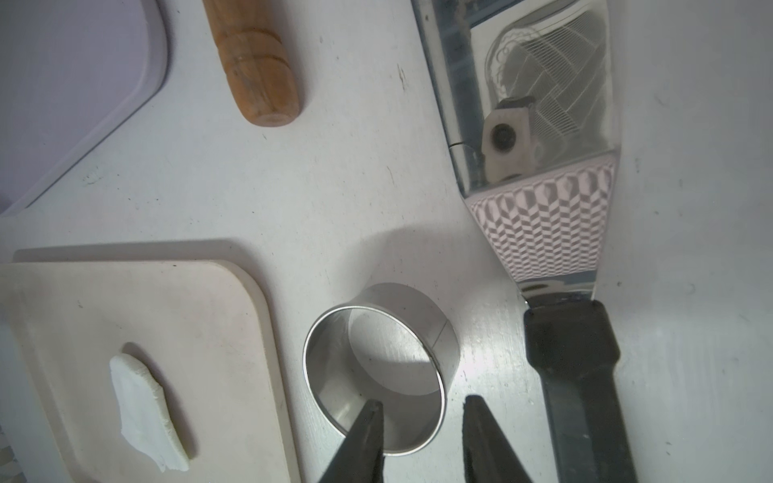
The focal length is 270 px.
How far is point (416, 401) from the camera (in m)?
0.137
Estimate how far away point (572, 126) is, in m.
0.092
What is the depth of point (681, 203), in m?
0.094
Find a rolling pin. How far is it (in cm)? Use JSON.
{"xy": [251, 49], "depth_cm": 11.4}
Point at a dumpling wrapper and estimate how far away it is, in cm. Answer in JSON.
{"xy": [149, 431], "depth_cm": 25.2}
